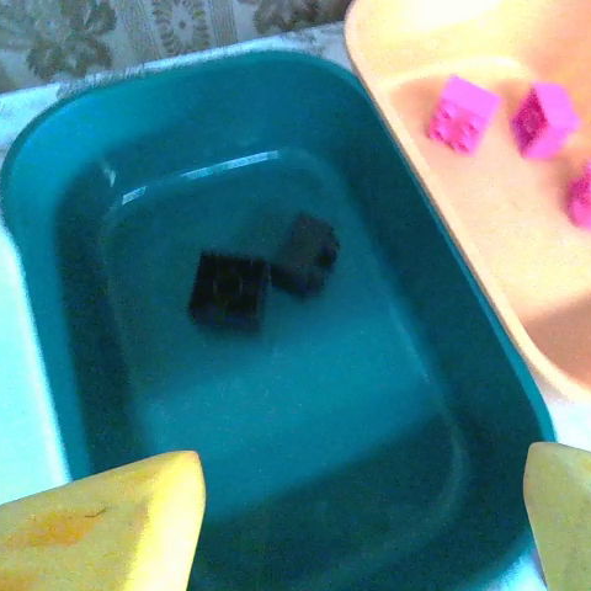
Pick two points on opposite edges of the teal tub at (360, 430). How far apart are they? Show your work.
Real size ≈ 16.0 cm
Edges: (54, 399), (478, 288)
Size in the image = sqrt((478 - 54)^2 + (399 - 288)^2) = 438 px
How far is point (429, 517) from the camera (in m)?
0.216
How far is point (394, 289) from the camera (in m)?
0.252
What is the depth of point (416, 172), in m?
0.207
